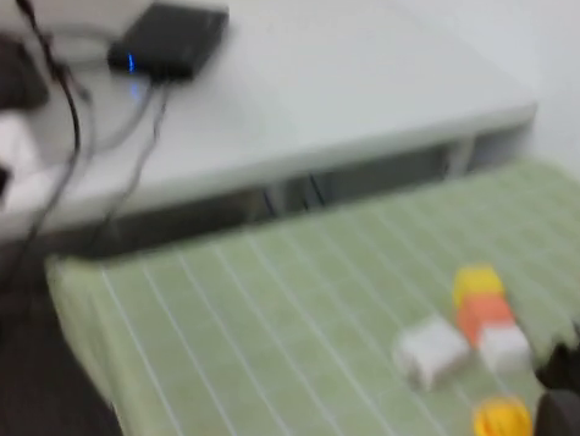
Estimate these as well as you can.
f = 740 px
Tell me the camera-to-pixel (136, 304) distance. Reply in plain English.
About 706 millimeters from the camera.

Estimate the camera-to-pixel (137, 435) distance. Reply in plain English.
About 613 millimeters.

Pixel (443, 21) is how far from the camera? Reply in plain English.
It's about 1133 millimeters away.

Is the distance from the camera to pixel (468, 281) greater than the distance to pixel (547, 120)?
no

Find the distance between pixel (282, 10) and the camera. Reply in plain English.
Pixel (282, 10) sits about 1176 millimeters away.

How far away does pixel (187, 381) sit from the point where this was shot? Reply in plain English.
I'd estimate 638 millimeters.

